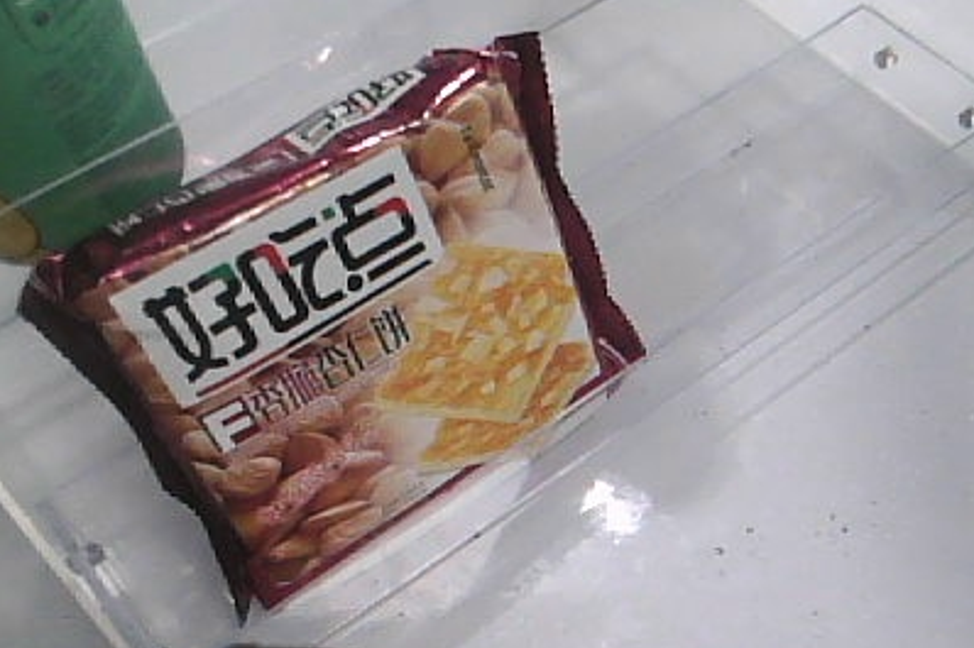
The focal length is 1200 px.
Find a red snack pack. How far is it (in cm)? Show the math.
Position in the image: (353, 314)
Edge pixels: (143, 441), (573, 207)
Size in the image = √((573 − 143)² + (441 − 207)²) = 490 px
True size ≈ 13.5 cm
Depth = focal length × true size / size in the image = 1200 × 13.5 / 490 = 33.1 cm
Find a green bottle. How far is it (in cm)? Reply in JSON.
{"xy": [15, 79], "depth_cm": 27.1}
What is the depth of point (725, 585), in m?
0.37
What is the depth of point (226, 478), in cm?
31.9
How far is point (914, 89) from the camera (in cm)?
49.0
